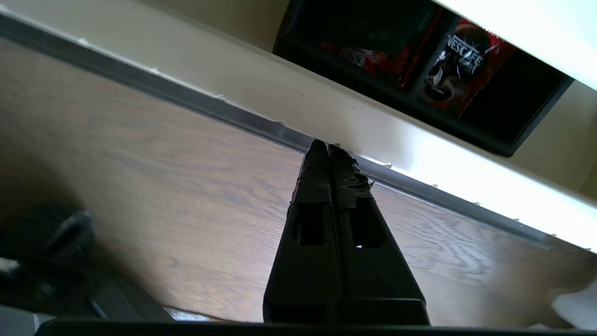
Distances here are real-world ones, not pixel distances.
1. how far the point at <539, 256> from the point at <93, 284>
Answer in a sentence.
Measured point to point, the point at <539, 256> and the point at <93, 284> are 32 in apart.
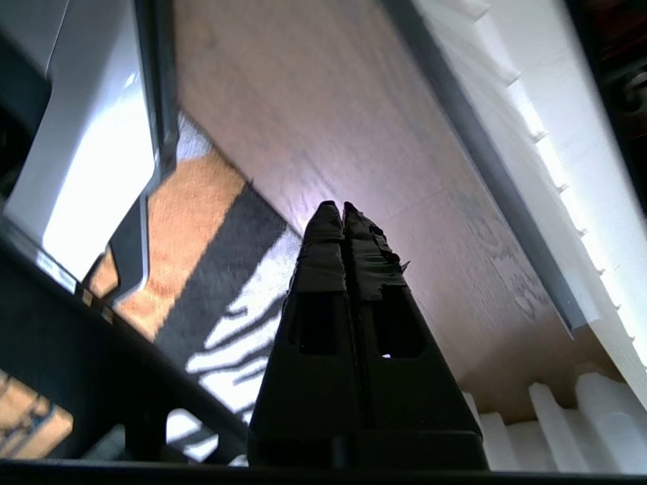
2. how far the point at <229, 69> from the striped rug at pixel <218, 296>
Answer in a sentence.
Measured point to point, the point at <229, 69> and the striped rug at pixel <218, 296> are 14 in apart.
